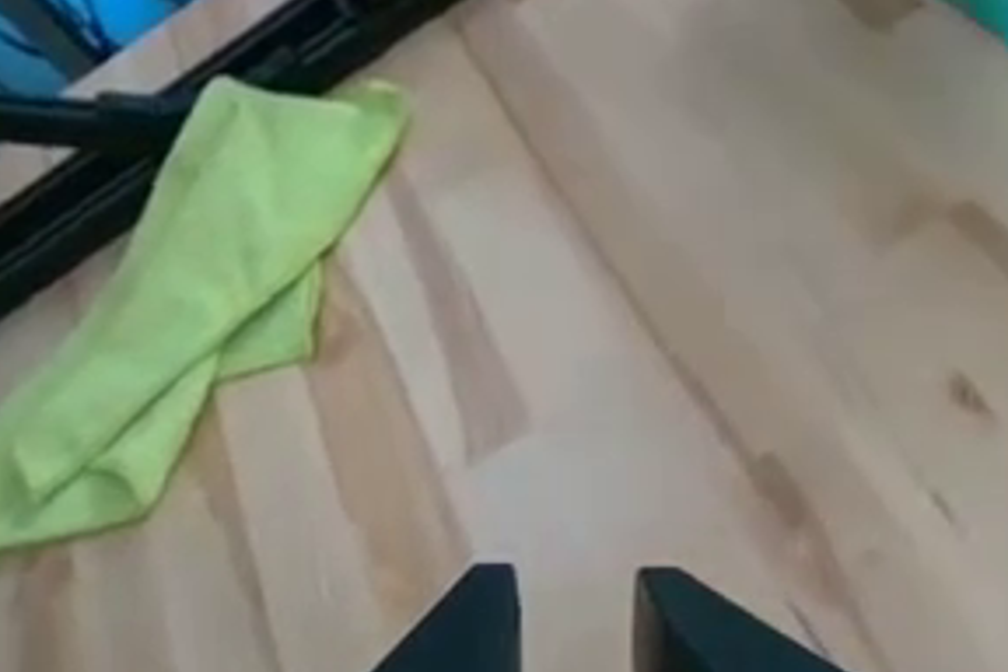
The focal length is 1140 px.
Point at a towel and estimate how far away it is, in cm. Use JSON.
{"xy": [208, 302], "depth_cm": 54.2}
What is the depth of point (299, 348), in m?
0.521
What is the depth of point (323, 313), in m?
0.531
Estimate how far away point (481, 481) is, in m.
0.438
